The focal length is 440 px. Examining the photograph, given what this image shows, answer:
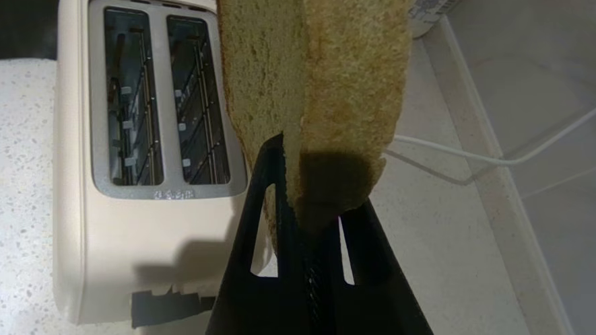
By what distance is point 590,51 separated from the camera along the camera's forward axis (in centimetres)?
51.7

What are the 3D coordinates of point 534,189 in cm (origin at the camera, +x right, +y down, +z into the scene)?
(29.4, 2.8, 57.4)

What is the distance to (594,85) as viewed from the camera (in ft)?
1.689

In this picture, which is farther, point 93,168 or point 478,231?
point 478,231

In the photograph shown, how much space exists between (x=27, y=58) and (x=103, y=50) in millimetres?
191

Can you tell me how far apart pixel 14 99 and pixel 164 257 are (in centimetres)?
26.2

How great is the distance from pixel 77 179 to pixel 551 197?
0.543 m

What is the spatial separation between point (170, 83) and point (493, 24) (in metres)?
0.510

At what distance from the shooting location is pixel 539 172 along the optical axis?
1.866 ft

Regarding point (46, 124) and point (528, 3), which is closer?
point (46, 124)

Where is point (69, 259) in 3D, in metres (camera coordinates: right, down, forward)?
(-0.112, 0.045, 0.202)

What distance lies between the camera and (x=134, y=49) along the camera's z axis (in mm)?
298

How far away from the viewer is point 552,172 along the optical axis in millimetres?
554

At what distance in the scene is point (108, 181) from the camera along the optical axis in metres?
0.212

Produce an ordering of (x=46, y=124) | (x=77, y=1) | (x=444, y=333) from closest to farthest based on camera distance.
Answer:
(x=77, y=1) → (x=46, y=124) → (x=444, y=333)

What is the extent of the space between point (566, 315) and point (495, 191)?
16.6cm

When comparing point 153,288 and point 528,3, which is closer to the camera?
point 153,288

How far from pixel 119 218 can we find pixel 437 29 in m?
0.615

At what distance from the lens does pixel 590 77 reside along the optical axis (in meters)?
0.517

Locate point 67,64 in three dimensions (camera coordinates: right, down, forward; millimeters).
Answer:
(-132, -59, 239)

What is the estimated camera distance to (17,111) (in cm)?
36.3

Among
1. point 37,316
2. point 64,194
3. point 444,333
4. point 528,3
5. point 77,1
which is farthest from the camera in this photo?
point 528,3

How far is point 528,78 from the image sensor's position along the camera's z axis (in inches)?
22.84
